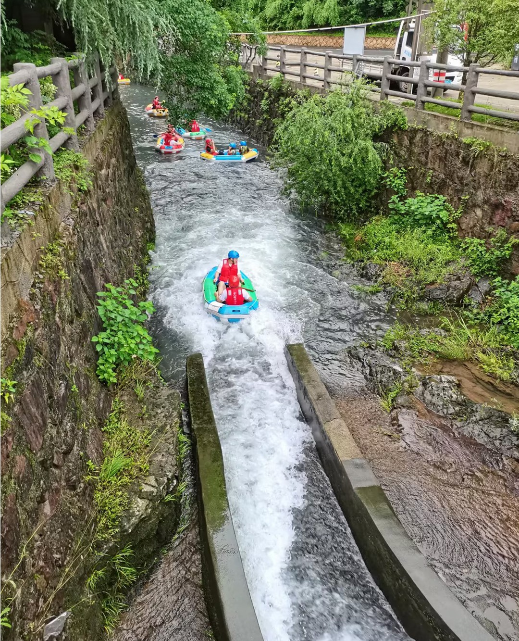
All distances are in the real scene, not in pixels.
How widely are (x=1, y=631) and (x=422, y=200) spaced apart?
1016 cm

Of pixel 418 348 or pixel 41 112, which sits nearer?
pixel 41 112

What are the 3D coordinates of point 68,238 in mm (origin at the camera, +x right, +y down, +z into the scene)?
(-2084, -891, 5113)

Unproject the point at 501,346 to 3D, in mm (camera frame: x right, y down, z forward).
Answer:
(3783, 405, 7312)

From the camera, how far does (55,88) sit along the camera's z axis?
562 centimetres

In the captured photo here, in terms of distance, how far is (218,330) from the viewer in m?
8.50

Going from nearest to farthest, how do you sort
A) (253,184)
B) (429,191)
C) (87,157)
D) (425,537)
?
(425,537), (87,157), (429,191), (253,184)

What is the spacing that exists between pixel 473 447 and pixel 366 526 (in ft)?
6.99

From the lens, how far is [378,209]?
11531 mm

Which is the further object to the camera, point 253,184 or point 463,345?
point 253,184

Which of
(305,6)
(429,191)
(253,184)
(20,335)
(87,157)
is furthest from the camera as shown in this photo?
(305,6)

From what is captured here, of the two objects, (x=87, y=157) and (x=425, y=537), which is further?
(x=87, y=157)

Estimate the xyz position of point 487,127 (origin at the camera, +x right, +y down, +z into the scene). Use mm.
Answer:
(4298, -3649, 8852)

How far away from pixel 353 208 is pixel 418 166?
174cm

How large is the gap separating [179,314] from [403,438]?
4.58 m

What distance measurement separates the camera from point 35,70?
4.31 m

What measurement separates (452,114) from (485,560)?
29.4ft

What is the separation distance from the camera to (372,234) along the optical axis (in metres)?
10.7

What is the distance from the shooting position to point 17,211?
14.0 ft

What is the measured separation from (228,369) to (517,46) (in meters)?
7.73

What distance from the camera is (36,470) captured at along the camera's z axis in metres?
3.58

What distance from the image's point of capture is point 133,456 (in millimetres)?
5062

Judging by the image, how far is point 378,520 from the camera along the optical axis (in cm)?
477
